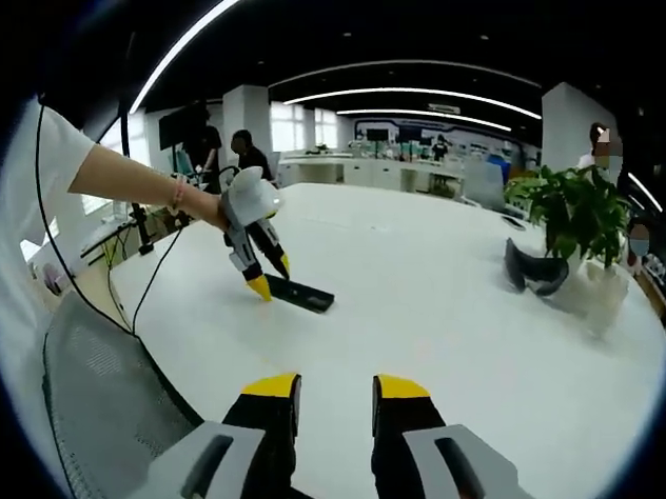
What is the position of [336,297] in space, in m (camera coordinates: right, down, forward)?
(0.006, 0.080, 0.363)

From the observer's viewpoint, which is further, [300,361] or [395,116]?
[395,116]

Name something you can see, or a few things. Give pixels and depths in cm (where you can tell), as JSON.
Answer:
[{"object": "potted plant", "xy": [574, 214]}, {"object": "remote control", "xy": [300, 295], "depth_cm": 35.6}]

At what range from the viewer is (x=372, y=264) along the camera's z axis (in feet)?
1.488

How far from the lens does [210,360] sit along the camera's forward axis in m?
0.241

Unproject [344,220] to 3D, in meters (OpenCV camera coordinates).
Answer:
(0.034, -0.090, 0.688)

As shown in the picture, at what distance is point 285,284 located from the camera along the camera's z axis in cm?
38.2

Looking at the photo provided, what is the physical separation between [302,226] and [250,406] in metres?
0.603

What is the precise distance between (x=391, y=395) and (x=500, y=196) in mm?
1853

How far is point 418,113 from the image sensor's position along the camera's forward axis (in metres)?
3.877

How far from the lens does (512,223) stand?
72.8 cm

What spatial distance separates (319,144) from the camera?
441.6cm

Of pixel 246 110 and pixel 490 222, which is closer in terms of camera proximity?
pixel 490 222

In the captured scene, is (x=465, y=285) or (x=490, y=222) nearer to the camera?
(x=465, y=285)

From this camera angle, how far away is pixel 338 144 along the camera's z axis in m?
4.754

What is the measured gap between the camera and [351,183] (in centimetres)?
261.2

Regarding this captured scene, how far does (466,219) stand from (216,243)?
2.792 ft

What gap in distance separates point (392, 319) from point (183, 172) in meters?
1.991
